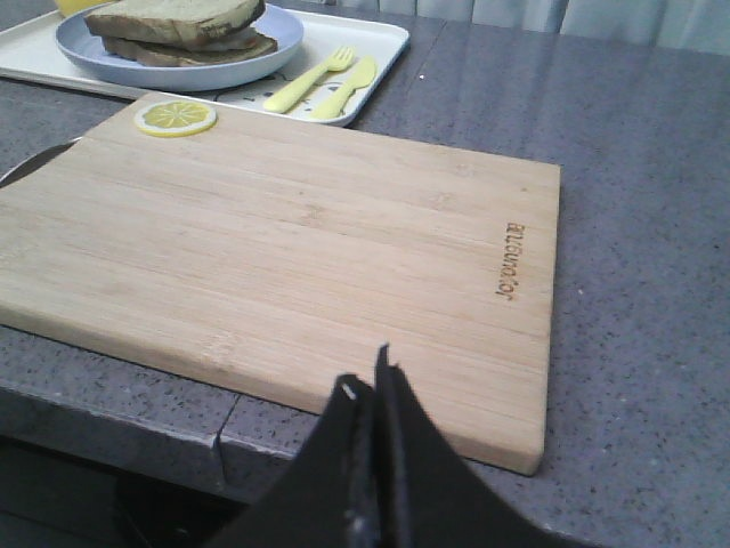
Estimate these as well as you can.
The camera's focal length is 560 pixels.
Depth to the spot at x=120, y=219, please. That's 0.328 meters.
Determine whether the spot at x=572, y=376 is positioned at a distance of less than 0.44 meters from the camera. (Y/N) Y
